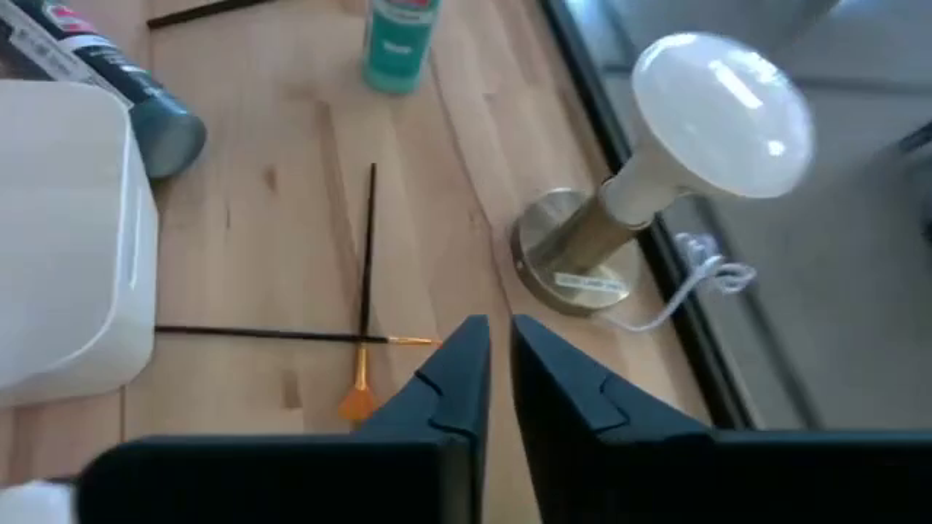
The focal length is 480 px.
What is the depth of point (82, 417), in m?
0.235
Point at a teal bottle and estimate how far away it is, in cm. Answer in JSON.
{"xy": [402, 64], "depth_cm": 35.7}
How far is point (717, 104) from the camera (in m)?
0.214
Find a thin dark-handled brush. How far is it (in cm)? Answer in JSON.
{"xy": [357, 406], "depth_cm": 27.3}
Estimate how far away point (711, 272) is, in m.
0.375
